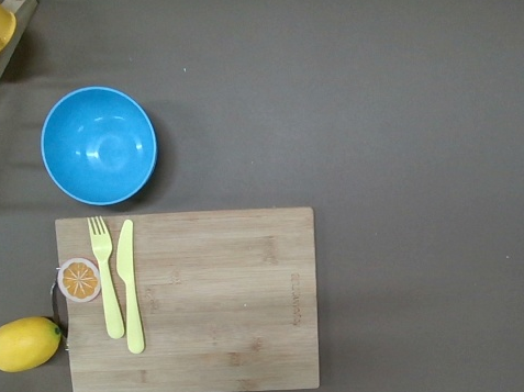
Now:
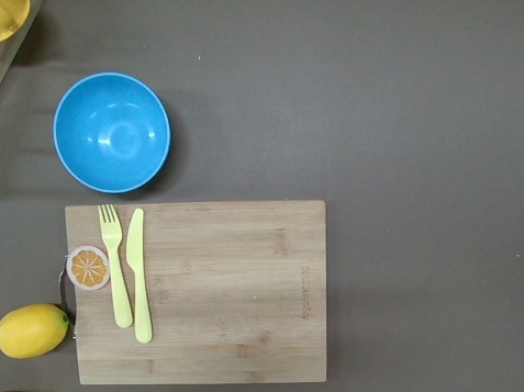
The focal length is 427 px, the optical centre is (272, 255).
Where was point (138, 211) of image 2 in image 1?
[128, 222]
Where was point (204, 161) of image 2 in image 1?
[192, 171]
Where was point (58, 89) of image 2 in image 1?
[46, 104]
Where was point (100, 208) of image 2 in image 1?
[90, 220]
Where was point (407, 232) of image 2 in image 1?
[395, 236]
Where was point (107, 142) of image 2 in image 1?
[95, 155]
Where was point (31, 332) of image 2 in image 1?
[23, 344]
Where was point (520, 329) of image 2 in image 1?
[511, 331]
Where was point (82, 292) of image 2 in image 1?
[74, 304]
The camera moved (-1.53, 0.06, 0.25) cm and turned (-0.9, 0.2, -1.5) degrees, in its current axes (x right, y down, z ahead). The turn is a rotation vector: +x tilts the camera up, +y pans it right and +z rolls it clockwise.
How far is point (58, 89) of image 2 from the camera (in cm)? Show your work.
Match in image 1: (46, 104)
Lens distortion: small
Corrected for the turn = (46, 104) rotated by (0.9, -0.2, 1.5) degrees = (47, 90)
Shift in x = 47 − 58 = -11 px
Pixels from centre = 47 − 272 = -225 px
Depth = (focal length × move right − pixels from centre × move ahead) ÷ shift = (427 × (-1.53) − (-225) × 0.25) ÷ (-11) = (-653.31 − (-56.25)) ÷ (-11) = -597.06 ÷ (-11) = 54.3 cm
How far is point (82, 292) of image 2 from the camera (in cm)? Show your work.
Match in image 1: (74, 304)
Lens distortion: small
Corrected for the turn = (74, 304) rotated by (0.9, -0.2, 1.5) degrees = (71, 292)
Shift in x = 71 − 82 = -11 px
Pixels from centre = 71 − 272 = -201 px
Depth = (focal length × move right − pixels from centre × move ahead) ÷ shift = (427 × (-1.53) − (-201) × 0.25) ÷ (-11) = (-653.31 − (-50.25)) ÷ (-11) = -603.06 ÷ (-11) = 54.8 cm
